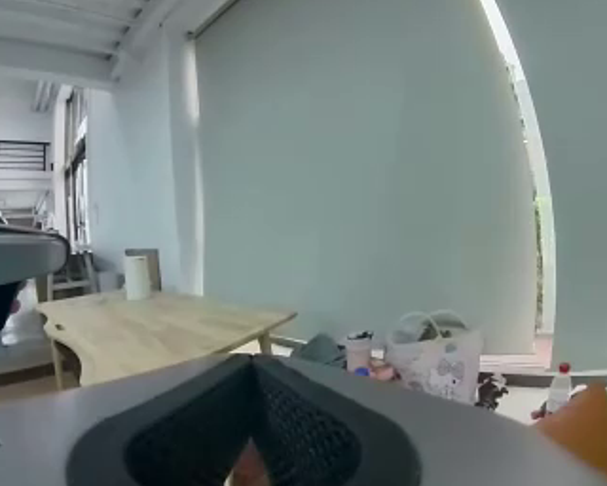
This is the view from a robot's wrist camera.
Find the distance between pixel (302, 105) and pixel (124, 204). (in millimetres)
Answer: Best guess: 1964 mm.
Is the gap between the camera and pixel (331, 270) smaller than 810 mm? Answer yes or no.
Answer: No.
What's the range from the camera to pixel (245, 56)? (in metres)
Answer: I'd estimate 1.466 m.
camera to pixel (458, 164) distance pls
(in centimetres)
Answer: Roughly 98.9 cm from the viewpoint.
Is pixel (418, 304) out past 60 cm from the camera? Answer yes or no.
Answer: Yes.
